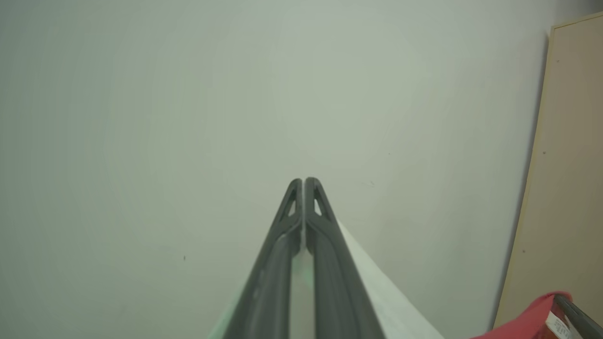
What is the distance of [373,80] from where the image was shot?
0.655 metres

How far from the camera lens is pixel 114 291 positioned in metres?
0.423

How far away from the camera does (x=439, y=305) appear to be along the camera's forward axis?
852 mm

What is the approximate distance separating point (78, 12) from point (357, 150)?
0.660 m

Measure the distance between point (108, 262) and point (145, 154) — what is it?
0.719 ft

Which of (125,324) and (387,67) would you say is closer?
(125,324)

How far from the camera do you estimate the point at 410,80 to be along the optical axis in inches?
26.54

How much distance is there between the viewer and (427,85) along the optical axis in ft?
2.222

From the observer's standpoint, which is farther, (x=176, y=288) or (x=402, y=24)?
(x=402, y=24)

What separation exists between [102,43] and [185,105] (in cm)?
17.4

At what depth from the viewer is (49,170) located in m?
0.384

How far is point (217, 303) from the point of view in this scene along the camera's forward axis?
51.3 centimetres

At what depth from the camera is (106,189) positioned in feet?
1.387

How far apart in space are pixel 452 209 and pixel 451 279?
0.851ft

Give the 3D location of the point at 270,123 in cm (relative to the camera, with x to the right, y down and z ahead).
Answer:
(-7.4, -11.0, 56.4)

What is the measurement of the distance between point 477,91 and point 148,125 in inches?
36.23

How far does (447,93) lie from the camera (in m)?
0.698

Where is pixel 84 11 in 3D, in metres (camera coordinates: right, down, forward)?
(-0.390, -0.285, 0.401)

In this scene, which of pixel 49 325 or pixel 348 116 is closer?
pixel 49 325

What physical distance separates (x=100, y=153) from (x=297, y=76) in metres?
0.447

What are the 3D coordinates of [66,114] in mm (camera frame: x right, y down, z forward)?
(-416, -99, 395)
